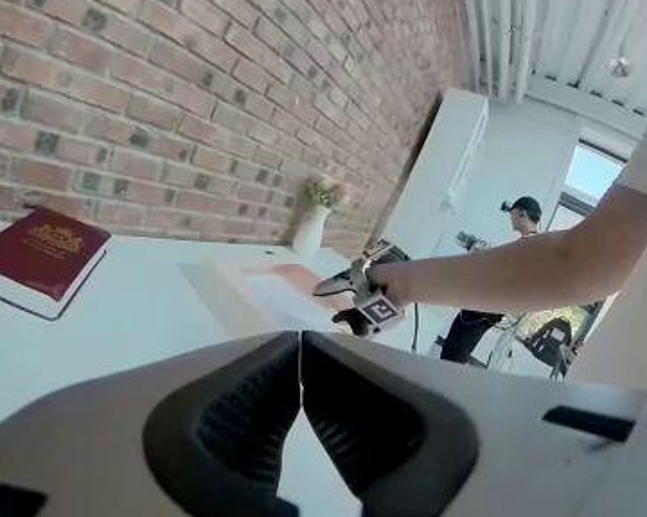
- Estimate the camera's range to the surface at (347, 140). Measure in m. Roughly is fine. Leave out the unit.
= 1.11
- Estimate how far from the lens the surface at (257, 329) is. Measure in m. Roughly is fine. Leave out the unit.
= 0.50
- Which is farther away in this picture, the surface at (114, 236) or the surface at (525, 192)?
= surface at (525, 192)
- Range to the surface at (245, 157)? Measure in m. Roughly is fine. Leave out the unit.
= 0.74
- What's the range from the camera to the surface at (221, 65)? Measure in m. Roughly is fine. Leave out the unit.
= 0.52
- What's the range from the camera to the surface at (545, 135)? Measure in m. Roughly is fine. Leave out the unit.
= 2.36
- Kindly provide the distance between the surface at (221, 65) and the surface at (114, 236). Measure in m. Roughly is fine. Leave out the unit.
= 0.50
